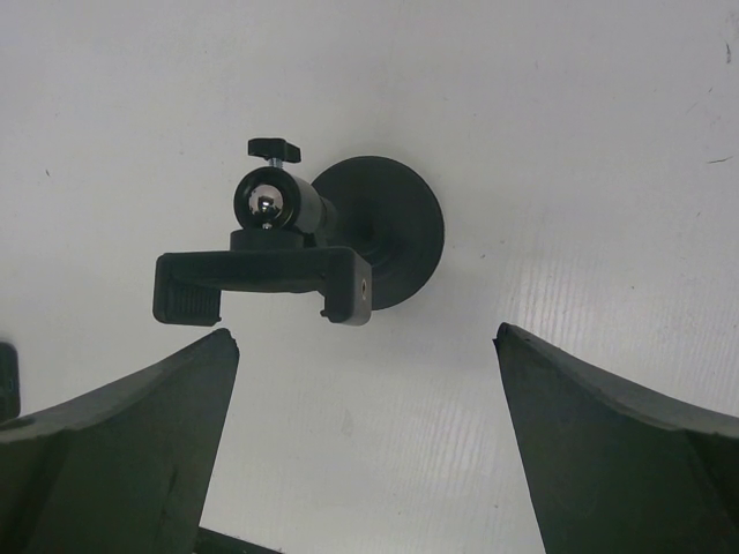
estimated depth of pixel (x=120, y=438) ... 3.2 in.
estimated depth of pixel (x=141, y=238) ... 14.9 in.
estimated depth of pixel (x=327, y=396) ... 13.7 in.
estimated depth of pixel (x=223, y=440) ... 14.4 in.
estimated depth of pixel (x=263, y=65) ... 13.9 in.
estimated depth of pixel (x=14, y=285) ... 16.0 in.
